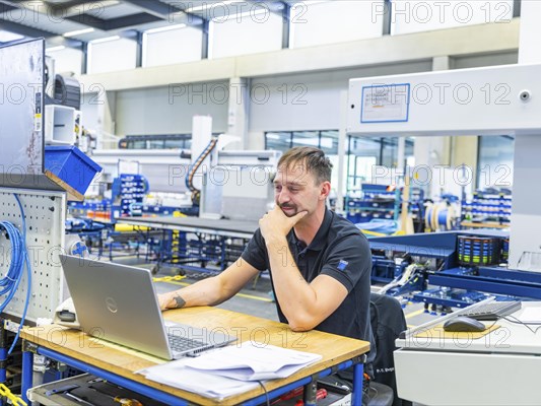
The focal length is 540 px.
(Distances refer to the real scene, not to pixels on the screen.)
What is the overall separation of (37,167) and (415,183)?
7.57 m

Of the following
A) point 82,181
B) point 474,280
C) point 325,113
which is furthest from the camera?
point 325,113

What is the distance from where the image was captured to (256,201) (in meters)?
6.99

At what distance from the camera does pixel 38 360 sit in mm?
2117

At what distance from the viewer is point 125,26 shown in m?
12.0

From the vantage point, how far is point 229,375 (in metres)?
1.26

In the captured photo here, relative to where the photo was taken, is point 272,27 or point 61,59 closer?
point 272,27

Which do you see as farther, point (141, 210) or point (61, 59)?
point (61, 59)

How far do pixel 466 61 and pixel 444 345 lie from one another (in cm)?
966

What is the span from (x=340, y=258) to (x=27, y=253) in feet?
4.51

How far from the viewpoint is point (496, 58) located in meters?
9.61

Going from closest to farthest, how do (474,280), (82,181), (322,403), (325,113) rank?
(322,403), (82,181), (474,280), (325,113)

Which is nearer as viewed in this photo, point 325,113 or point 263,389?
point 263,389

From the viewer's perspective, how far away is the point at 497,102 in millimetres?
2570

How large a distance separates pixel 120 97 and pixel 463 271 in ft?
44.0

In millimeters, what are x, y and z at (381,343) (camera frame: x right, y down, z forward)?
(411, 523, 2025)

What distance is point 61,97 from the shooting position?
2.73 meters

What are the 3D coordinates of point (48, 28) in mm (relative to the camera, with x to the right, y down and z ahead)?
(-5360, -4197, 13092)

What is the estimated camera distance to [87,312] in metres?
1.60

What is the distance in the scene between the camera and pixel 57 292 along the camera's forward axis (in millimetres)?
2252

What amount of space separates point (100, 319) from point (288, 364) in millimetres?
588

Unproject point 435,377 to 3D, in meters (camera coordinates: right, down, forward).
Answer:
(0.40, 0.42, 1.31)

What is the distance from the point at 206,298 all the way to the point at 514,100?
1.67 metres
